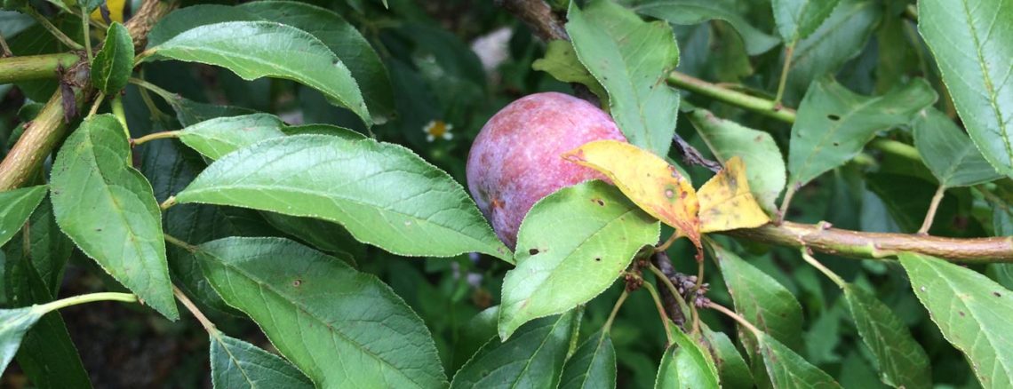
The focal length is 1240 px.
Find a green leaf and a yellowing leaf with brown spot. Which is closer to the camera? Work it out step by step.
Green leaf: at (353, 193), depth ≈ 30.0 cm
Yellowing leaf with brown spot: at (643, 181), depth ≈ 33.3 cm
Comparison: 30.0 < 33.3
Closer: green leaf
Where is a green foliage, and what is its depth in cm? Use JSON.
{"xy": [113, 210], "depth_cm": 29.4}
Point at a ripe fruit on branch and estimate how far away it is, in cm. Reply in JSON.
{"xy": [532, 155], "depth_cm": 34.7}
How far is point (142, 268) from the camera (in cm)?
28.5
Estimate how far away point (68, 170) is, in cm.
30.7
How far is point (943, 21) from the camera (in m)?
0.360
